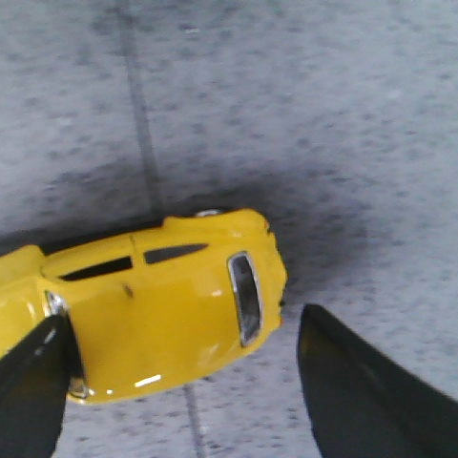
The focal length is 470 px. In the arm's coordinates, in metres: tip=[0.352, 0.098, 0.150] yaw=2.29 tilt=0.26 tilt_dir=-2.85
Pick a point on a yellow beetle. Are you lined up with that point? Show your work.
Yellow beetle: pixel (166, 302)
Spot straight below the gripper: (190, 345)
Gap right in the image ≈ -0.006 m
Gap up in the image ≈ 0.011 m
Image right, in the arm's axes = (cos(yaw), sin(yaw)) = (cos(2.29), sin(2.29)) = (-0.659, 0.752)
Image up, in the arm's axes = (-sin(yaw), cos(yaw)) = (-0.752, -0.659)
Move = gap right × image right + gap up × image up = -0.006 × (-0.659, 0.752) + 0.011 × (-0.752, -0.659) = (-0.004, -0.012) m
Goal = tip + move = (0.352, 0.098) + (-0.004, -0.012) = (0.348, 0.086) m
Length of the move = √((-0.004)² + (-0.012)²) = 0.013 m
Lined up (within 0.02 m)? 0.013 < 0.02, so yes
